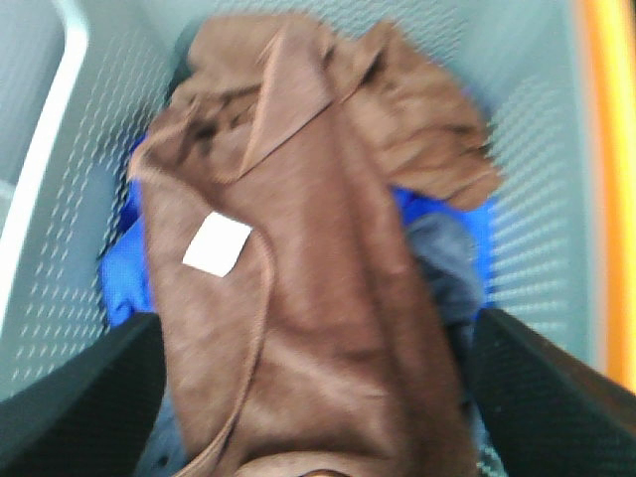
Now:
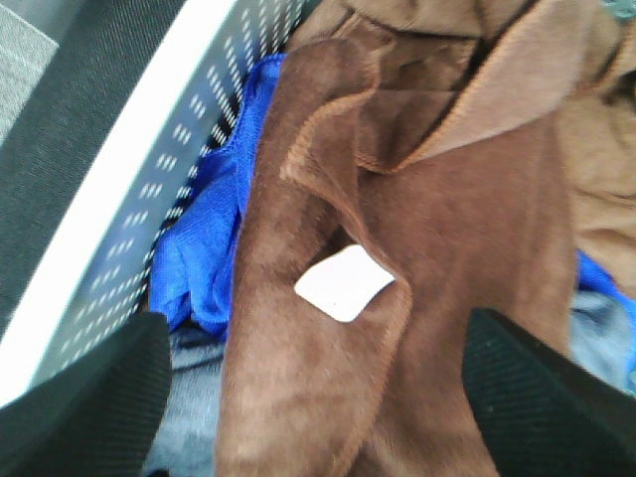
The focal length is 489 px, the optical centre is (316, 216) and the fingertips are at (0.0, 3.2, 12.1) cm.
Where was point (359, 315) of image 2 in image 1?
[235, 267]
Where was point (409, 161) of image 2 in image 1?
[246, 167]
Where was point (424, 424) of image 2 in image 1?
[306, 326]
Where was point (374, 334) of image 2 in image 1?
[254, 278]
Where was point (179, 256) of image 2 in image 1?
[115, 274]
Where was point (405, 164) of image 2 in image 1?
[244, 169]
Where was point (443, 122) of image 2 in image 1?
[253, 134]
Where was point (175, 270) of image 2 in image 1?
[116, 284]
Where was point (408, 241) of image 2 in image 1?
[260, 212]
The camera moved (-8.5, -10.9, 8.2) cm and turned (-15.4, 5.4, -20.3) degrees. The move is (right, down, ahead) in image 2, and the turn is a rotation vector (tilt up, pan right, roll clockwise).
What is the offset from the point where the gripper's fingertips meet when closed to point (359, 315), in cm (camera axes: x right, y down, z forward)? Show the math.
Match in image 1: (235, 267)
Lens distortion: small
Without the rotation = (235, 267) rotated by (15.4, -5.4, 20.3) degrees = (196, 96)
Shift in y = 96 - 315 = -219 px
Pixels from centre = 96 - 216 = -120 px
Depth = (focal length · move down - pixels from centre · move ahead) / shift = (489 · (-10.9) - (-120) · 8.2) / (-219) = (-5330.1 - (-984)) / (-219) = -4346.1 / (-219) = 19.8 cm
Right of the camera = (x - centre x) · depth / focal length = (359 - 316) · 19.8 / 489 = 1.7 cm
Down from the camera = (y - centre y) · depth / focal length = (315 - 216) · 19.8 / 489 = 4.0 cm
From the fingertips = (right, down, depth) - fingertips = (1.7, 4.0, 19.8) - (0.0, 3.2, 12.1) = (1.7, 0.8, 7.7) cm
Is that point where the fingertips would close? no
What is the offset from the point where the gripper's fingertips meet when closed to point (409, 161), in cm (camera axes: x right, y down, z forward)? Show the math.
Match in image 1: (246, 167)
Lens distortion: small
Without the rotation = (246, 167) rotated by (15.4, -5.4, 20.3) degrees = (240, -5)
Shift in x = 240 - 409 = -169 px
Pixels from centre = 240 - 316 = -76 px
Depth = (focal length · move right - pixels from centre · move ahead) / shift = (489 · (-8.5) - (-76) · 8.2) / (-169) = (-4156.5 - (-623.2)) / (-169) = -3533.3 / (-169) = 20.9 cm
Right of the camera = (x - centre x) · depth / focal length = (409 - 316) · 20.9 / 489 = 4.0 cm
Down from the camera = (y - centre y) · depth / focal length = (161 - 216) · 20.9 / 489 = -2.4 cm
From the fingertips = (right, down, depth) - fingertips = (4.0, -2.4, 20.9) - (0.0, 3.2, 12.1) = (4.0, -5.6, 8.8) cm
Is that point where the fingertips would close? no
